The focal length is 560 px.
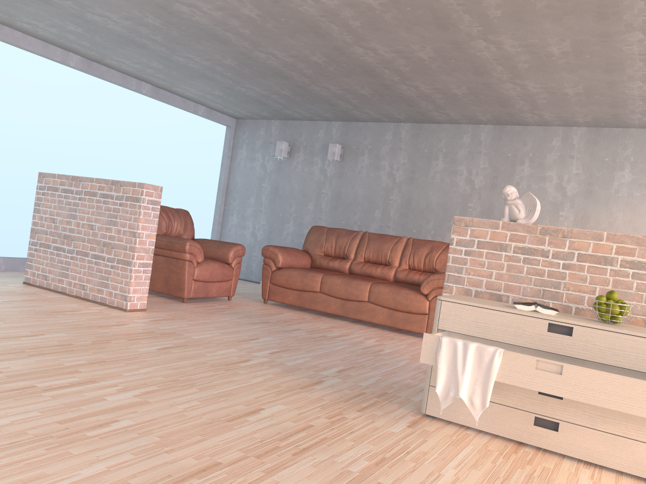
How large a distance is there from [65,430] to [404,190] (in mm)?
5825

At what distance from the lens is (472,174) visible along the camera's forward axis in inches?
272

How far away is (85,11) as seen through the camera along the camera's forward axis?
4.82 metres

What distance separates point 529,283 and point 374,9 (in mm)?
2214

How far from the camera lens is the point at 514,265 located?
3080 mm

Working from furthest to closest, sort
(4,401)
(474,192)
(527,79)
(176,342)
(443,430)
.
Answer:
1. (474,192)
2. (527,79)
3. (176,342)
4. (443,430)
5. (4,401)

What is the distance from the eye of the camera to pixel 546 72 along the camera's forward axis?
15.5 ft

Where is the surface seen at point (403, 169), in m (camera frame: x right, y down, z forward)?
(1.06, -0.96, 7.36)

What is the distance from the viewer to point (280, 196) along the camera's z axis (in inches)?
326

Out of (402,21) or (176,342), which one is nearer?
(176,342)

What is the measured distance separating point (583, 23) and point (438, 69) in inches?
59.0

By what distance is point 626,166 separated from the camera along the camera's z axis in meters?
6.08

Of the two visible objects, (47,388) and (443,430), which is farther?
(443,430)

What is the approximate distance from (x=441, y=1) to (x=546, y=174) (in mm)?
3433

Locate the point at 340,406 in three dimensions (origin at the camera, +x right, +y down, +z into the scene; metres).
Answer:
(0.09, 0.82, 2.80)

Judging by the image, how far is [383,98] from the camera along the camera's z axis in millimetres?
6311

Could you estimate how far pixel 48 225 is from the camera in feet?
16.7

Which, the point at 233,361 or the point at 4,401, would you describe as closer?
the point at 4,401

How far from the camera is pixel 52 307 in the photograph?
4272mm

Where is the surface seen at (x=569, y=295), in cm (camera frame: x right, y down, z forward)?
(130, 28, 293)

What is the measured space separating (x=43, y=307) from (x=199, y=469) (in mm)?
2918

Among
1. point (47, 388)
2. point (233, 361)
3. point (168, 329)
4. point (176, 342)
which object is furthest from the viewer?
point (168, 329)

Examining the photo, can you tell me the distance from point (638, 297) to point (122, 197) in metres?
3.79
